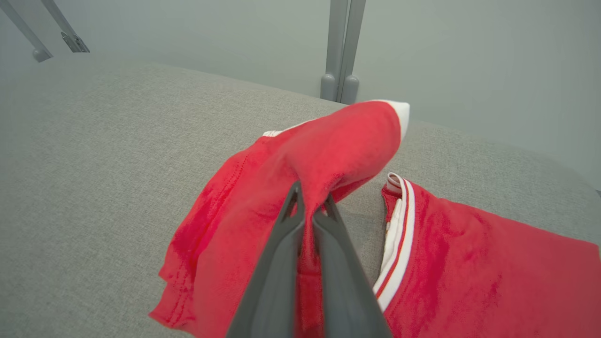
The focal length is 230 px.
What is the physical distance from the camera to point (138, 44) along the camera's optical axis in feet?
2.21

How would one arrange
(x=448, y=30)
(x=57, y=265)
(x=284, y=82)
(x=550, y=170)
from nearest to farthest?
(x=57, y=265), (x=550, y=170), (x=448, y=30), (x=284, y=82)

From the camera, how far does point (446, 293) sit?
0.17 m

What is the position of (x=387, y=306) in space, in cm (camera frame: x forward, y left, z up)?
(16.4, -6.3, -10.1)

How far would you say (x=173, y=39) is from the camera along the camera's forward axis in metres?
0.62

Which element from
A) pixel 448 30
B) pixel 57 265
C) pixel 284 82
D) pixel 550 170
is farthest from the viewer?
pixel 284 82

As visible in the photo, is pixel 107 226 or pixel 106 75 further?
pixel 106 75

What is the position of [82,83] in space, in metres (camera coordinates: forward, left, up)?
(0.341, 0.335, 0.129)

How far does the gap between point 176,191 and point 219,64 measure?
528 mm

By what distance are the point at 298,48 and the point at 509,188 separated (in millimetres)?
478

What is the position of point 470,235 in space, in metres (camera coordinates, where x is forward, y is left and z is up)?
(0.196, -0.148, -0.060)

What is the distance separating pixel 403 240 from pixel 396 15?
0.44m

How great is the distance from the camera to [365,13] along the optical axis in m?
0.45

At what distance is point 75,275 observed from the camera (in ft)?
0.62

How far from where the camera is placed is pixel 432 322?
16.1cm

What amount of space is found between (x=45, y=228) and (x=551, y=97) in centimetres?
80.4

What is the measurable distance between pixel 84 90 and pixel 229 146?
26.5 cm

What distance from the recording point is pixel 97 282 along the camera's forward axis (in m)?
0.19

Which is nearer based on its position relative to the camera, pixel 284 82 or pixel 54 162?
pixel 54 162

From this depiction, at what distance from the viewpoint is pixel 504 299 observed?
0.17 meters

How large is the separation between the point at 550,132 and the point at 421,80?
305 mm

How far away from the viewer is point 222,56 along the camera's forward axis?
62.0 cm
